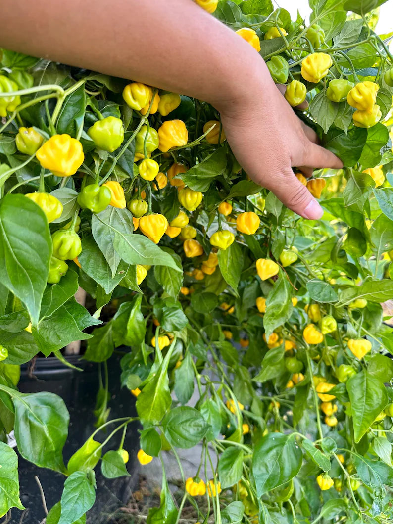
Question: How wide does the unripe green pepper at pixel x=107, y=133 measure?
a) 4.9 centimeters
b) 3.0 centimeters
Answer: b)

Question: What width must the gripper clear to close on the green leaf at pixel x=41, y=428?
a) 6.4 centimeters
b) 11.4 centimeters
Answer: a)

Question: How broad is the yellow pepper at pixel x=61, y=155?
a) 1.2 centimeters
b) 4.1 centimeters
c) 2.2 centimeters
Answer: b)

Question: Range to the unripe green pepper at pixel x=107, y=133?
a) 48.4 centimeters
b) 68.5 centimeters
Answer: a)

